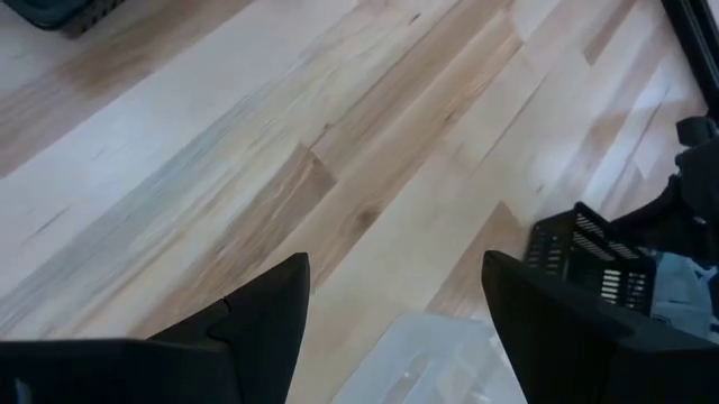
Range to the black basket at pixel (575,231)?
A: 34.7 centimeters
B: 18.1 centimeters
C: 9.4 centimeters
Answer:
A
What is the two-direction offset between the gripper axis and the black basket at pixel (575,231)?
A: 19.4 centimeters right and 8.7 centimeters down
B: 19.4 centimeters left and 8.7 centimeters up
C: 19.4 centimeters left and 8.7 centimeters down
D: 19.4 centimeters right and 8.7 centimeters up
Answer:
A
